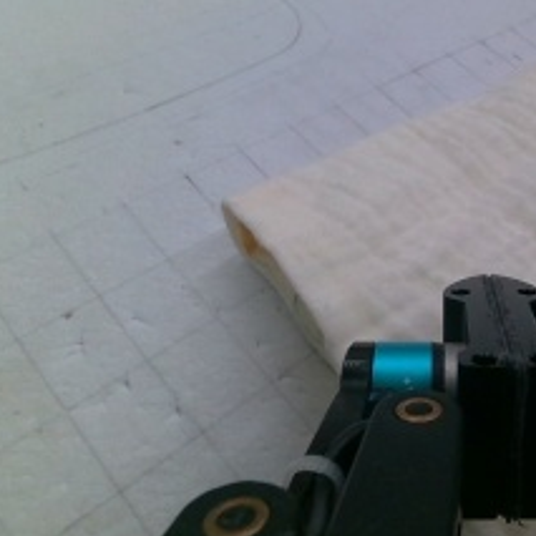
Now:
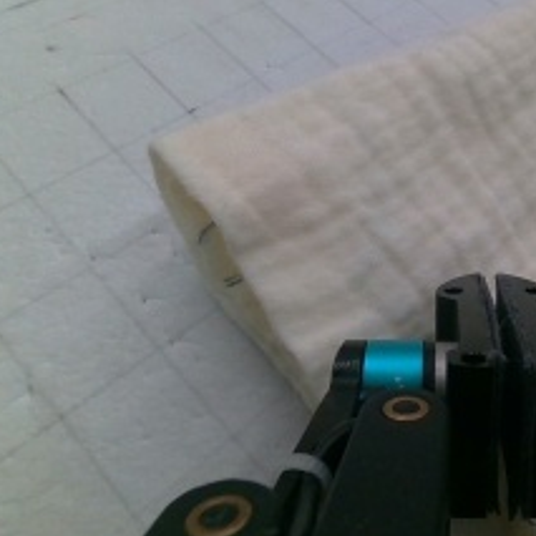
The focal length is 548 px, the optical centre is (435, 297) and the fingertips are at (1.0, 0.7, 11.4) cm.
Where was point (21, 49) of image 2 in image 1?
[156, 142]
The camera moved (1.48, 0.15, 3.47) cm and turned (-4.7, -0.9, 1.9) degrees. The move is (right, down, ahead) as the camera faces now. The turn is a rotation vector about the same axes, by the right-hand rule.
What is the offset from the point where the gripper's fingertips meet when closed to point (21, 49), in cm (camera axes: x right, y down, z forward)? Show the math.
Match in image 1: (156, 142)
Lens distortion: small
Corrected for the turn = (156, 142) rotated by (4.7, 0.9, -1.9) degrees = (154, 103)
Shift in x = 154 - 21 = 133 px
Pixels from centre = 154 - 435 = -281 px
Depth = (focal length * move right - pixels from centre * move ahead) / shift = (548 * 1.48 - (-281) * 3.47) / 133 = (811.04 - (-975.07)) / 133 = 1786.11 / 133 = 13.4 cm
Right of the camera = (x - centre x) * depth / focal length = (21 - 435) * 13.4 / 548 = -10.1 cm
Down from the camera = (y - centre y) * depth / focal length = (49 - 297) * 13.4 / 548 = -6.1 cm
From the fingertips = (right, down, depth) - fingertips = (-10.1, -6.1, 13.4) - (1.0, 0.7, 11.4) = (-11.1, -6.8, 2.0) cm
Would the fingertips close on that exact spot? no
